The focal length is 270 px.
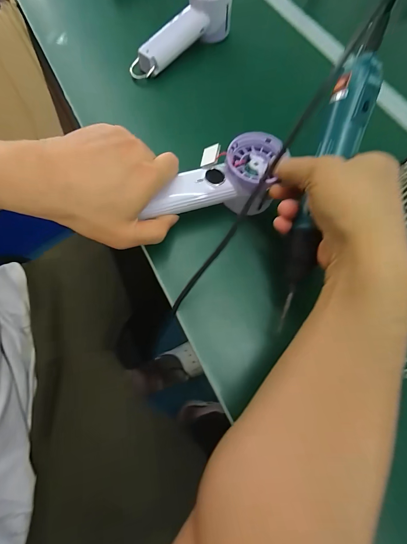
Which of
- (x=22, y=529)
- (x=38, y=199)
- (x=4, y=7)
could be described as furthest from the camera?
(x=4, y=7)

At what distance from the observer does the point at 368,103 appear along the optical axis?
21.1 centimetres

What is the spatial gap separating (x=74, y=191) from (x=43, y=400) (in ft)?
1.10

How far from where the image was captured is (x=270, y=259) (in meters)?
0.28

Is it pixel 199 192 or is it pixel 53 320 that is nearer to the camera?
pixel 199 192

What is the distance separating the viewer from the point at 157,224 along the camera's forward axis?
0.25 m

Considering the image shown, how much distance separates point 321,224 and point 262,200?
0.09 meters

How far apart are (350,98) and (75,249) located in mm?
446

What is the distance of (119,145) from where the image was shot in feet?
0.70

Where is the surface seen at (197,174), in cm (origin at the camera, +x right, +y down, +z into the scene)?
(-0.6, -10.3, 27.1)

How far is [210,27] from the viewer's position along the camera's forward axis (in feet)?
1.28

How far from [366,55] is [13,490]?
0.51 metres

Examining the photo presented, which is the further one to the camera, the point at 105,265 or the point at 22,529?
the point at 105,265

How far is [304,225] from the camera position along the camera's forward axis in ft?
0.74

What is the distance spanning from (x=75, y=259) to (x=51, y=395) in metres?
0.22

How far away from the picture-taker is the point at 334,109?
22.6cm

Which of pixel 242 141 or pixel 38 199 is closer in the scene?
pixel 38 199

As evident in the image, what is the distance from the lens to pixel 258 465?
0.18 m

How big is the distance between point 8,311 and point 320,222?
16.14 inches

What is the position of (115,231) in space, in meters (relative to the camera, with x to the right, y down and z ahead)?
(-0.076, -0.037, 0.228)

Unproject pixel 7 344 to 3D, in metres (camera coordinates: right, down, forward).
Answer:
(-0.246, 0.088, 0.335)

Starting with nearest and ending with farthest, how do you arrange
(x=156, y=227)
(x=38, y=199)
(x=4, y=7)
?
(x=38, y=199) → (x=156, y=227) → (x=4, y=7)

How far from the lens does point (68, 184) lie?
0.20 m
